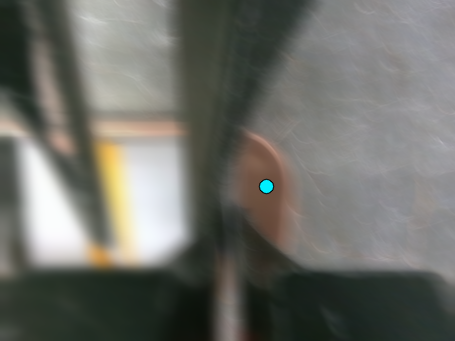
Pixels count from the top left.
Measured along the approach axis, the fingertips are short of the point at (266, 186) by 2.9 cm.
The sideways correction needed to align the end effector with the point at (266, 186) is 2.3 cm right.
